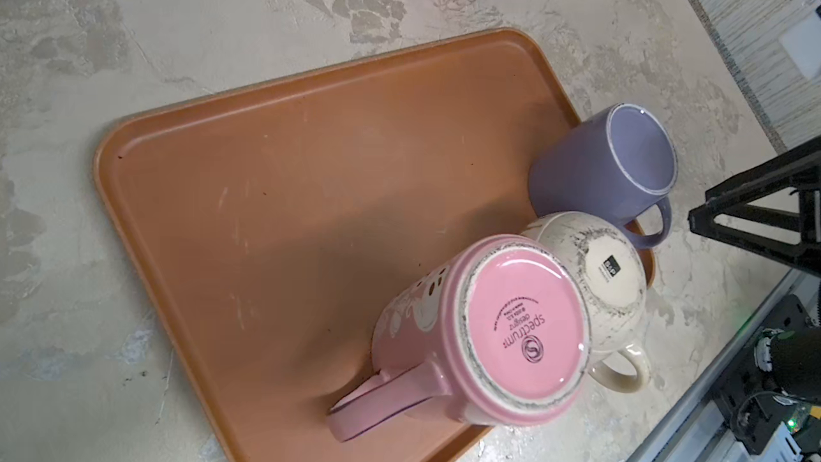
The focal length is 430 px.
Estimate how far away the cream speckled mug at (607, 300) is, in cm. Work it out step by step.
Actual span ~ 12.7 cm
Edge pixels: (564, 211), (647, 383)
Span in the image = sqrt((647 - 564)**2 + (383 - 211)**2) = 191 px
Distance = focal length * actual span / span in the image = 430 * 12.7 / 191 = 28.6 cm
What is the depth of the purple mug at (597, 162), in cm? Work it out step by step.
Actual span ~ 9.6 cm
Edge pixels: (551, 148), (671, 187)
Span in the image = sqrt((671 - 551)**2 + (187 - 148)**2) = 126 px
Distance = focal length * actual span / span in the image = 430 * 9.6 / 126 = 32.8 cm
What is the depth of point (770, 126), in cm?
62.7
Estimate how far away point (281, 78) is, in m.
0.319
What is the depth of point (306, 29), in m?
0.338
